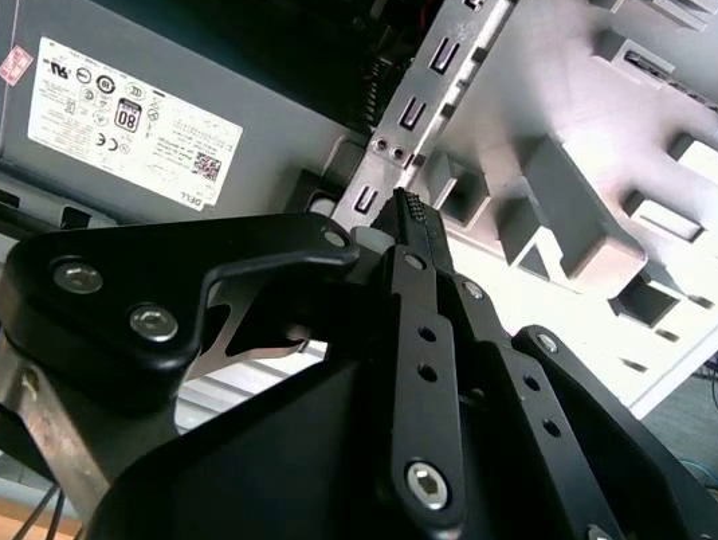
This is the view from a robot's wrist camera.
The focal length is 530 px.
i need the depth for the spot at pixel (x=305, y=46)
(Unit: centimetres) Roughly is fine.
around 28 cm
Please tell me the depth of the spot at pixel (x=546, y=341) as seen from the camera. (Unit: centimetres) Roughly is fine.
around 12 cm
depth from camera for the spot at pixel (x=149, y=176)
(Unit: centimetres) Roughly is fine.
around 22 cm
